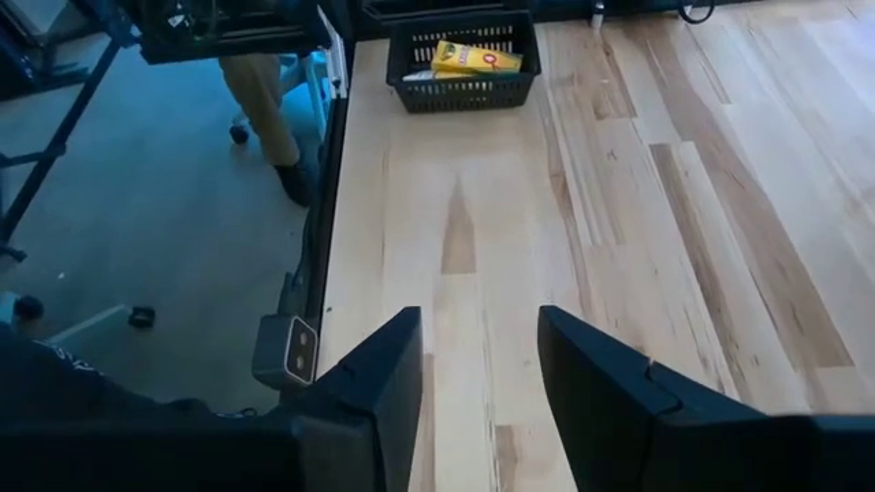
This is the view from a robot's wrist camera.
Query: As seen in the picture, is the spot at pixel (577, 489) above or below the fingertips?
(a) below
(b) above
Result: a
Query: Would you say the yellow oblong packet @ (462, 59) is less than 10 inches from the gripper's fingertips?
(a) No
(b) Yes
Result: a
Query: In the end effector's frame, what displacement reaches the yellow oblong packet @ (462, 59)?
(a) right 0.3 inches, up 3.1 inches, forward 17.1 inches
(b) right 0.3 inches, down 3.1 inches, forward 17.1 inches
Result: a
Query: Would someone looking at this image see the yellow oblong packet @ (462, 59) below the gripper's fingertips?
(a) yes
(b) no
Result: b
